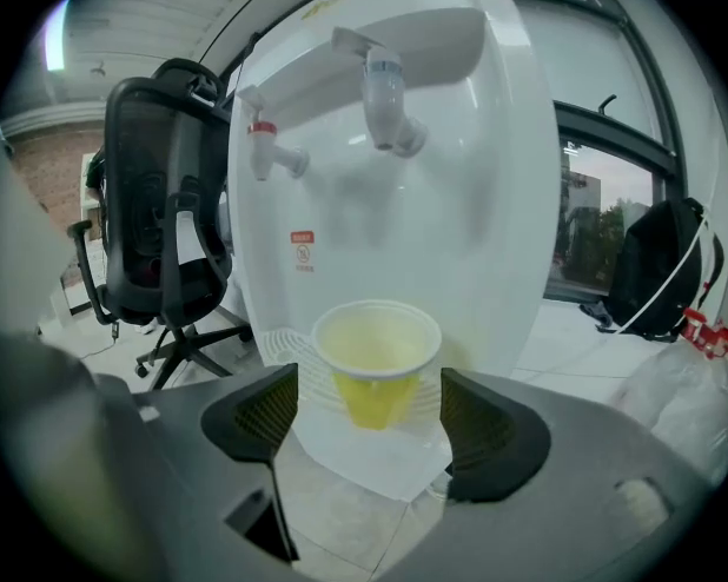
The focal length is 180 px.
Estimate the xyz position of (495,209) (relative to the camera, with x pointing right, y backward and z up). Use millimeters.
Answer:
(89, -97, 55)

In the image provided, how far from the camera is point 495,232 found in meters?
0.102

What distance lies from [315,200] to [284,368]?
0.145 meters

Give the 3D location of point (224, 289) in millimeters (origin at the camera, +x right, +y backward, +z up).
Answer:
(-504, -552, 3)

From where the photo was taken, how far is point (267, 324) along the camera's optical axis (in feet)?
0.726

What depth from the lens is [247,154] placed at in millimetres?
143

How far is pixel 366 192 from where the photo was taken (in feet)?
0.436

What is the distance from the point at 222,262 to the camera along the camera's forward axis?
59.4cm

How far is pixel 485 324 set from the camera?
0.123 meters

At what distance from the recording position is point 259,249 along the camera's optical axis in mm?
192

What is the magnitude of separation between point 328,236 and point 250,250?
10.3cm

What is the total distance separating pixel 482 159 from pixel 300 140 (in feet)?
0.537

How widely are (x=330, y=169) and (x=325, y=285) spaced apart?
0.367 feet

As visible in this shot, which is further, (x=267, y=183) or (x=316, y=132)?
(x=267, y=183)

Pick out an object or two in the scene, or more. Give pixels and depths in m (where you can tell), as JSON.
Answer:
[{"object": "white water dispenser", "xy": [474, 211]}, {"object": "red tap", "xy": [267, 146], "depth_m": 0.109}, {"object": "yellow paper cup", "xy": [374, 365]}, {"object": "black backpack", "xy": [657, 270]}]

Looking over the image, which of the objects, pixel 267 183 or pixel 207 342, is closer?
pixel 267 183

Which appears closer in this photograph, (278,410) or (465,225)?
(278,410)

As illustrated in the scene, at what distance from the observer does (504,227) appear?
0.098 m
